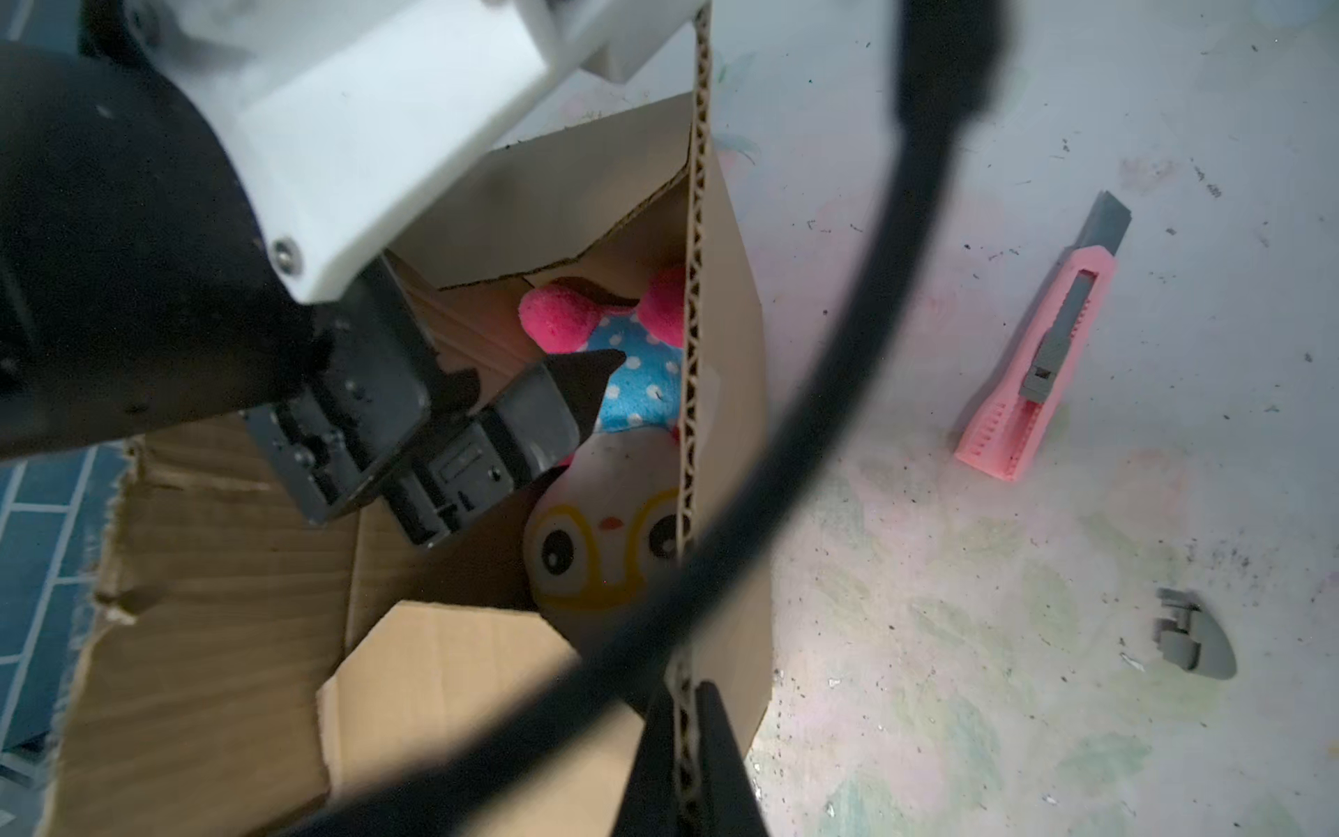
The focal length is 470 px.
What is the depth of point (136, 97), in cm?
6.8
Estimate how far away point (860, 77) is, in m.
0.346
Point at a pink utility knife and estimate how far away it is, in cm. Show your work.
Pixel: (1006, 428)
Edges: (985, 472), (1120, 202)
Span in the image = sqrt((1120 - 985)**2 + (472 - 202)**2) = 302 px
Physical span ~ 17.8 cm
Distance = focal length * physical span / span in the image = 470 * 17.8 / 302 = 27.7 cm
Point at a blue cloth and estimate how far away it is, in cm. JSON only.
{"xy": [639, 396], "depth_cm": 24.6}
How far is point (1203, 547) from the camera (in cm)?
24.8
